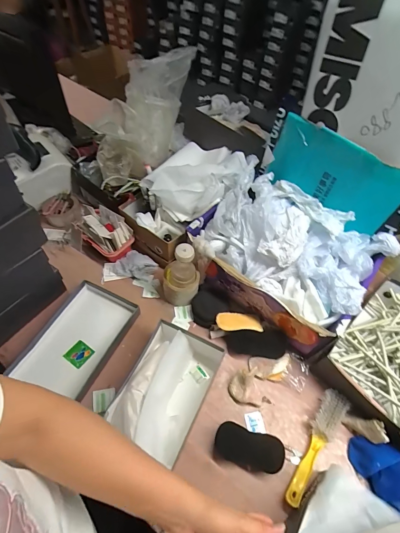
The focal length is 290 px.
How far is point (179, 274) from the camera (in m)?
0.65
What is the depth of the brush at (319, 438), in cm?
57.7
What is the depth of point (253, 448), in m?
0.56
